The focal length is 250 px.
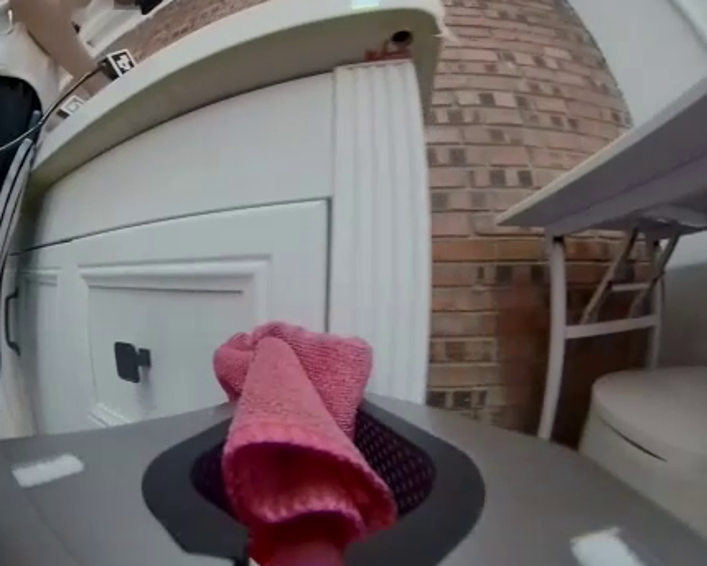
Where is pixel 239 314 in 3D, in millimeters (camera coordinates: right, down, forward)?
(-70, 20, 142)

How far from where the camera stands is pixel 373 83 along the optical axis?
5.01 inches

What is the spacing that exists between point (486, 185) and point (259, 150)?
632 mm

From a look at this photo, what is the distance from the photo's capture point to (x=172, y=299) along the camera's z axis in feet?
0.50

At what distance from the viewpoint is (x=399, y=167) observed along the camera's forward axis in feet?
0.41

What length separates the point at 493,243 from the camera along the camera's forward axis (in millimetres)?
587

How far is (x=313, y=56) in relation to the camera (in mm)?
123

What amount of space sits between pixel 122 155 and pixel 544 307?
32.69 inches

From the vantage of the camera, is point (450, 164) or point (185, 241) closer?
point (185, 241)

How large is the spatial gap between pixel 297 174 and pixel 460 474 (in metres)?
0.15

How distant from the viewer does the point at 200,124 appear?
5.87 inches

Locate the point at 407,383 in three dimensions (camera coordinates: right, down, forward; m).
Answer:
(0.029, 0.052, 0.124)

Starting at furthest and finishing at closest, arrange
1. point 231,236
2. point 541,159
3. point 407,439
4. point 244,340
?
point 541,159
point 231,236
point 244,340
point 407,439

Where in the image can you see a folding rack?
(607, 304)

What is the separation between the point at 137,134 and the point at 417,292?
0.28 metres

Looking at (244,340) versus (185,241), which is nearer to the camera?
(244,340)

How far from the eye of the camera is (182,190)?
15.0cm

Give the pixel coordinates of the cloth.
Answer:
(290,459)

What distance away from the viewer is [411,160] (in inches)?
4.88
